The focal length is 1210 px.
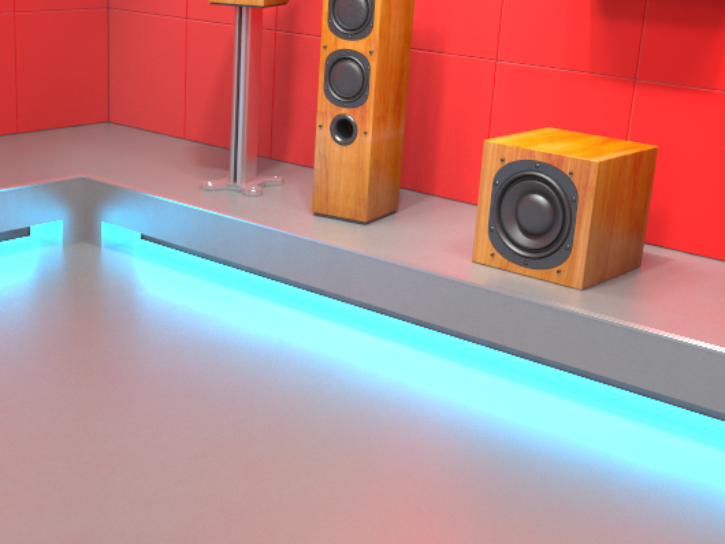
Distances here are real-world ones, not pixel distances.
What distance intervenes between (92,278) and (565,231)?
1.61 m

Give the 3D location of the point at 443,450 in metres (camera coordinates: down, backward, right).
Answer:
(0.43, -2.91, 0.19)

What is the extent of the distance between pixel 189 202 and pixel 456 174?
0.95m

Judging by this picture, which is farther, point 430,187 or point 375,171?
point 430,187

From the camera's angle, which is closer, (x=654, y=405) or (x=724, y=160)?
(x=654, y=405)

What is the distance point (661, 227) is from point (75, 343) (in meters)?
1.84

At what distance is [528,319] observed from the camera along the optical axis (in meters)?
3.29

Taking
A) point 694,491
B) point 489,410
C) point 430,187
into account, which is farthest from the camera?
point 430,187

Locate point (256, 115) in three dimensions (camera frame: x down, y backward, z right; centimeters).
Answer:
(-55, -431, -38)

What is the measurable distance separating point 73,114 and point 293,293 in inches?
70.9

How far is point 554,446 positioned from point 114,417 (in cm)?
108

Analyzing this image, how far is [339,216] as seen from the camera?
3.96 meters

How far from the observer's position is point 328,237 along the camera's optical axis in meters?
3.76

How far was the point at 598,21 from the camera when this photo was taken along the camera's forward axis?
12.7 feet

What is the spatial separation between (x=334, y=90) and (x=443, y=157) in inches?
24.4

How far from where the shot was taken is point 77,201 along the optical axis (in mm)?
4374

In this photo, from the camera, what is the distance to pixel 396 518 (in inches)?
101

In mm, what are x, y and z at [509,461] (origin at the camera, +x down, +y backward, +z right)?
(447, -2881, 345)

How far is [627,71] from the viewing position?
3.85 metres

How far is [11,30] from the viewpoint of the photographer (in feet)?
16.2

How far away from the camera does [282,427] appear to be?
297 centimetres

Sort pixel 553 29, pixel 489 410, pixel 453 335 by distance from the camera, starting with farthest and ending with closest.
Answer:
pixel 553 29, pixel 453 335, pixel 489 410
